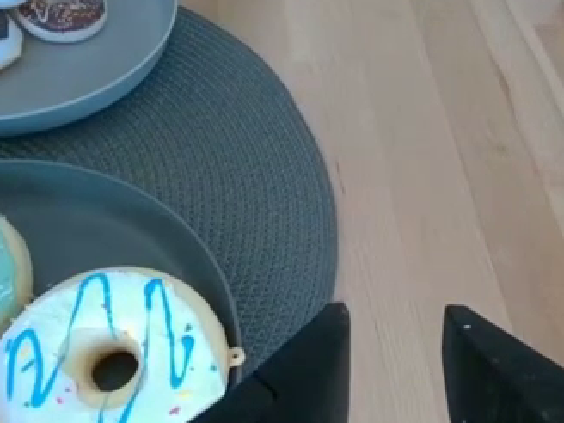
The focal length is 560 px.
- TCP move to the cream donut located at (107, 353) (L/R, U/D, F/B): 103 millimetres left, then 56 millimetres down, then 88 millimetres forward.
